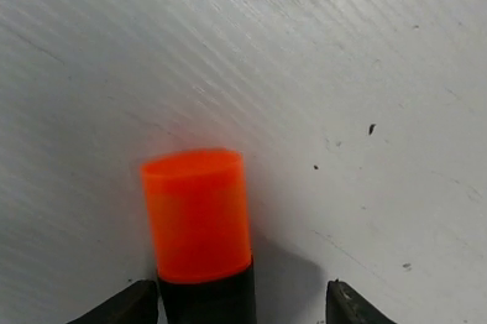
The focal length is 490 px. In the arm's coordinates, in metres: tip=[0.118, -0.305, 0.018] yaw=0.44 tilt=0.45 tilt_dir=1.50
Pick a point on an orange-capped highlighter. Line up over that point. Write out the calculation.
Orange-capped highlighter: at (195, 189)
Spot straight below the gripper: (238, 289)
Gap right in the image ≈ -0.011 m
Gap up in the image ≈ 0.037 m
Image right, in the arm's axes = (cos(yaw), sin(yaw)) = (cos(0.44), sin(0.44)) = (0.905, 0.426)
Image up, in the arm's axes = (-sin(yaw), cos(yaw)) = (-0.426, 0.905)
Move = gap right × image right + gap up × image up = -0.011 × (0.905, 0.426) + 0.037 × (-0.426, 0.905) = (-0.026, 0.029) m
Goal = tip + move = (0.118, -0.305) + (-0.026, 0.029) = (0.092, -0.276) m
Length of the move = √((-0.026)² + 0.029²) = 0.039 m
Lined up to begin with (within 0.02 m)? 0.039 ≥ 0.02, so no
